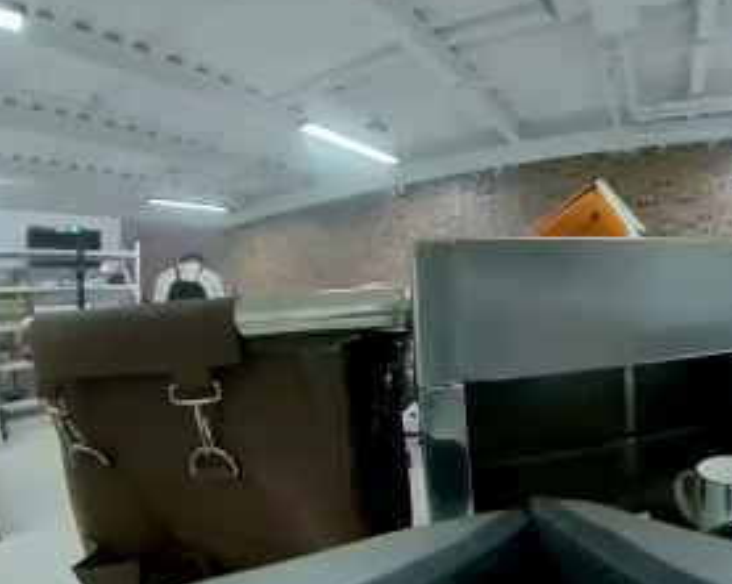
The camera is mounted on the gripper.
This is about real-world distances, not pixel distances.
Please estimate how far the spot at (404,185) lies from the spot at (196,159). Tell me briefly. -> About 2.32 meters.
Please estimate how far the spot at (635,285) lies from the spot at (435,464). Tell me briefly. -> About 0.16 meters.
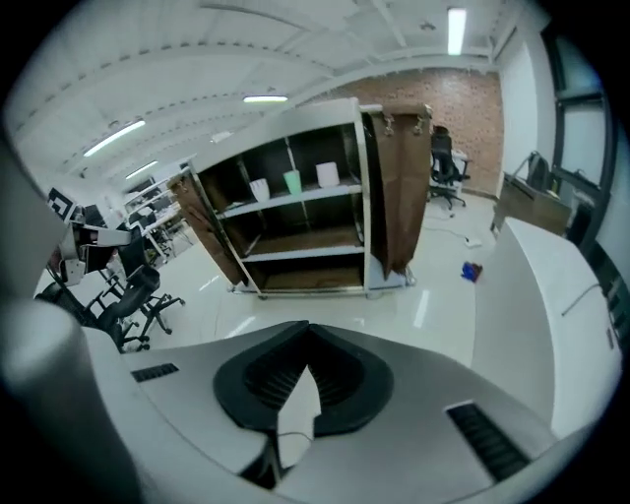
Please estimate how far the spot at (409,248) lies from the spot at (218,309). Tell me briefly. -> About 1.50 meters.
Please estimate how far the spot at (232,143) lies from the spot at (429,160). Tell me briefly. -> About 0.77 meters.
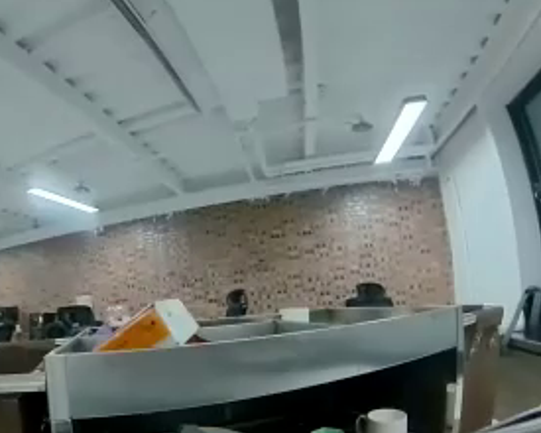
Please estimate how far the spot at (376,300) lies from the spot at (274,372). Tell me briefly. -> About 2.44 meters.
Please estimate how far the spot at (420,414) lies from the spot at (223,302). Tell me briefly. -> About 3.31 meters.
